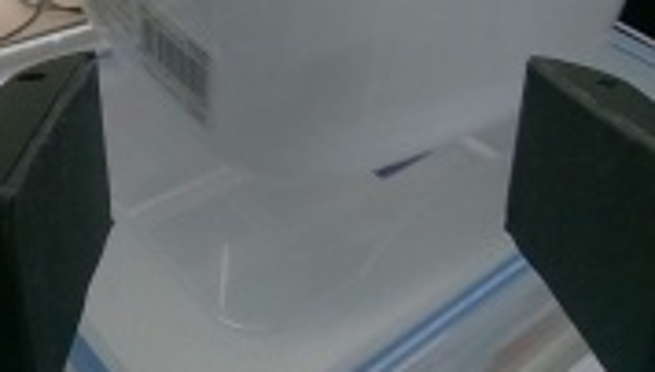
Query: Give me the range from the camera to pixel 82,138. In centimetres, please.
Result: Close to 10.1 centimetres.
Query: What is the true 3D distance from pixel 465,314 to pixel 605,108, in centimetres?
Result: Best guess: 8.1 centimetres.
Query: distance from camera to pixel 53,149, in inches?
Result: Somewhere near 3.5 inches.
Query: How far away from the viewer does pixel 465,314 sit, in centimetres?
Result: Roughly 17.0 centimetres.
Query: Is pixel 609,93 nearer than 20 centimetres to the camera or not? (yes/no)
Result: Yes
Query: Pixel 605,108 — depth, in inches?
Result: Depth: 3.8 inches.
